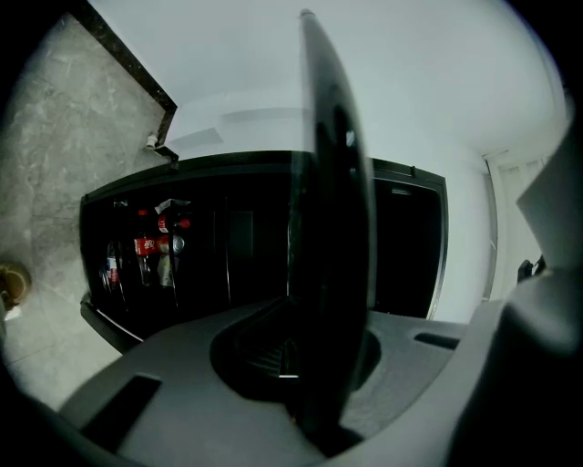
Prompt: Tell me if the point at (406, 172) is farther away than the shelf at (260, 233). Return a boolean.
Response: False

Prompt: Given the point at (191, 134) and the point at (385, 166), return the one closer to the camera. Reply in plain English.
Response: The point at (385, 166) is closest.

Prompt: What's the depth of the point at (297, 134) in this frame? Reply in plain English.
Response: It's about 533 mm away.

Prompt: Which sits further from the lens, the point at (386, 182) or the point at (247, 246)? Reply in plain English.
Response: The point at (247, 246), I'd say.

